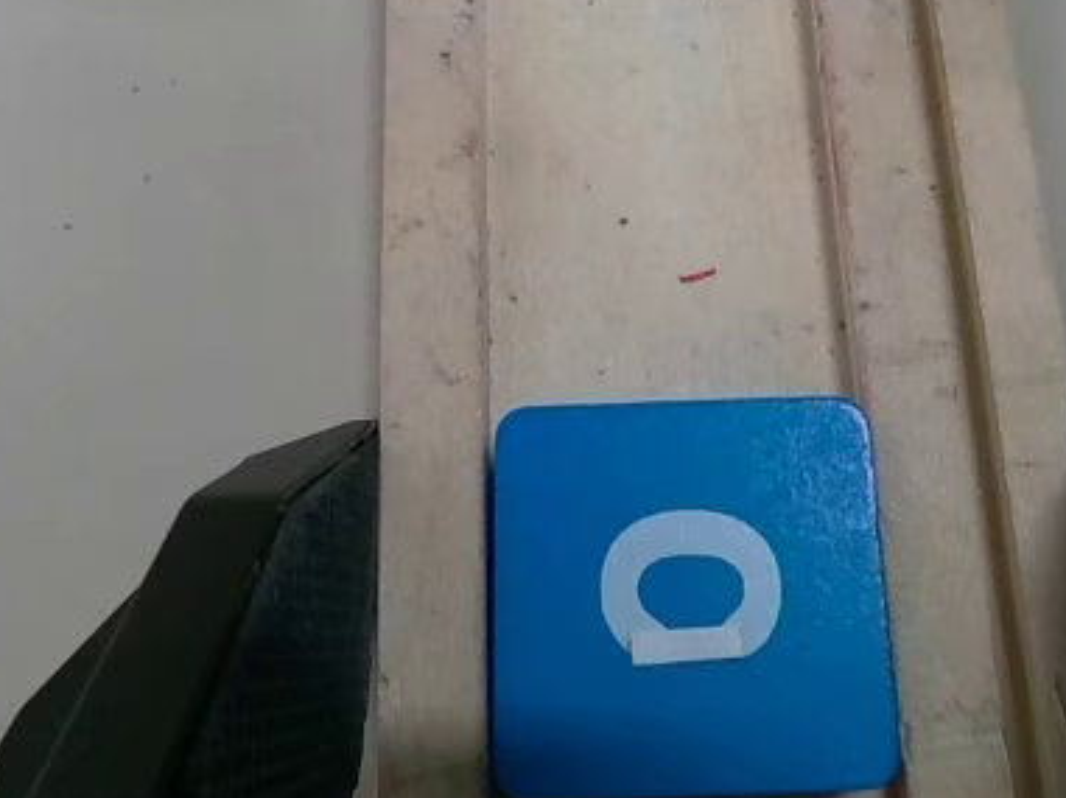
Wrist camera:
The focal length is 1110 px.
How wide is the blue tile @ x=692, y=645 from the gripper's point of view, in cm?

3.2

